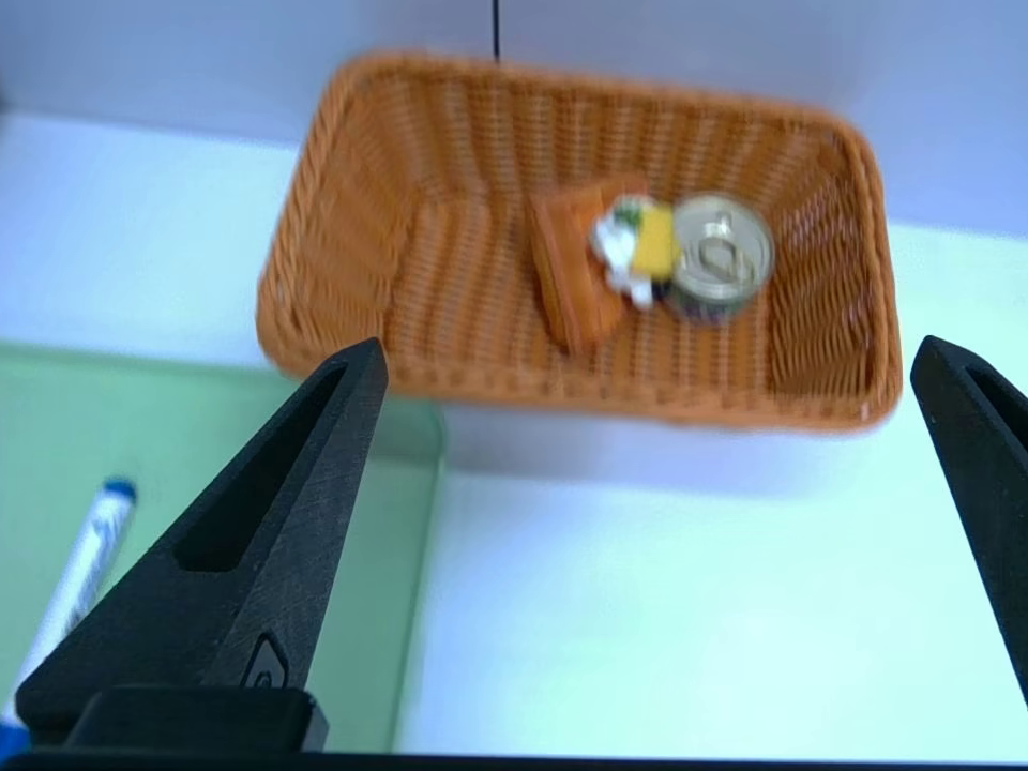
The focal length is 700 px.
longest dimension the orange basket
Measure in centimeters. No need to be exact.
30 cm
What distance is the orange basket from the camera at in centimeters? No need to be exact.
36 cm
